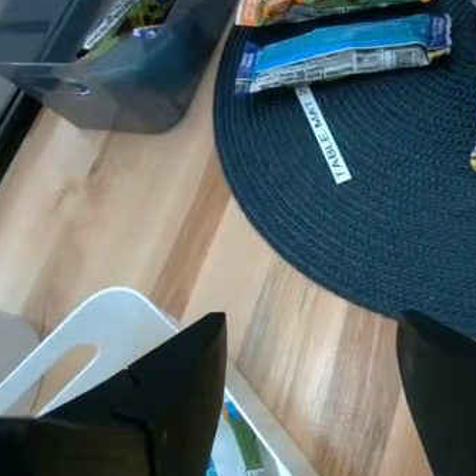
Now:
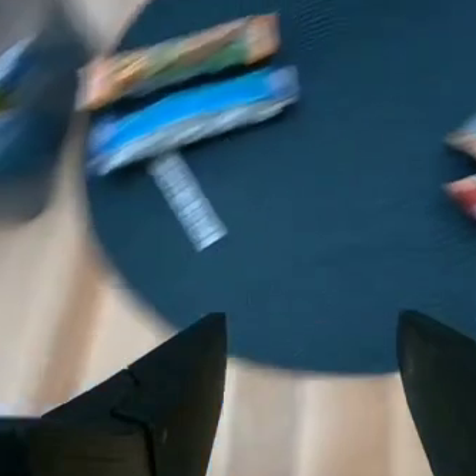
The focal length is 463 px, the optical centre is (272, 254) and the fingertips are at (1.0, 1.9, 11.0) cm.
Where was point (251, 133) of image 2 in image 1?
[401, 79]
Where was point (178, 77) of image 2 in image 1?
[337, 9]
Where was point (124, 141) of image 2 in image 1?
[272, 66]
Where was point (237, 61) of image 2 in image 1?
[395, 2]
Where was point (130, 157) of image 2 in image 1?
[276, 83]
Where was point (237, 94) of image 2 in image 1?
[390, 36]
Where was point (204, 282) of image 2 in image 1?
[328, 218]
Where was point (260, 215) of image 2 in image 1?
[396, 163]
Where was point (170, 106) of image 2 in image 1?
[322, 37]
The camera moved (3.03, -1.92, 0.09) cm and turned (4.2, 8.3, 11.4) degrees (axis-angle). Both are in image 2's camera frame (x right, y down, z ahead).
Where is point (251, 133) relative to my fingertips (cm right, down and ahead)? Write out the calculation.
In image 1: (401, 79)
Lens distortion: small
With the camera's turn undone = (401, 79) rotated by (-4.2, -8.3, -11.4) degrees = (297, 106)
Disparity in x = 297 − 251 = 46 px
Pixels from centre = 297 − 272 = 25 px
Depth = (focal length × move right − pixels from centre × move ahead) / disparity = (463 × 3.03 − 25 × 0.09) / 46 = (1402.89 − 2.25) / 46 = 1400.64 / 46 = 30.4 cm
Right of the camera = (x − centre x) × depth / focal length = (251 − 272) × 30.4 / 463 = -1.4 cm
Down from the camera = (y − centre y) × depth / focal length = (133 − 254) × 30.4 / 463 = -7.9 cm
Offset = (right, down, depth) − fingertips = (-1.4, -7.9, 30.4) − (1.0, 1.9, 11.0) = (-2.4, -9.8, 19.4) cm
Between the fingers? no
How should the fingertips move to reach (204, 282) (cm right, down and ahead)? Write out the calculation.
In image 1: (328, 218)
Lens distortion: small
With the camera's turn undone = (328, 218) rotated by (-4.2, -8.3, -11.4) degrees = (256, 248)
Disparity in x = 256 − 204 = 52 px
Pixels from centre = 256 − 272 = -16 px
Depth = (focal length × move right − pixels from centre × move ahead) / disparity = (463 × 3.03 − (-16) × 0.09) / 52 = (1402.89 − (-1.44)) / 52 = 1404.33 / 52 = 27.0 cm
Right of the camera = (x − centre x) × depth / focal length = (204 − 272) × 27.0 / 463 = -4.0 cm
Down from the camera = (y − centre y) × depth / focal length = (282 − 254) × 27.0 / 463 = 1.6 cm
Offset = (right, down, depth) − fingertips = (-4.0, 1.6, 27.0) − (1.0, 1.9, 11.0) = (-5.0, -0.3, 16.0) cm
Between the fingers? no
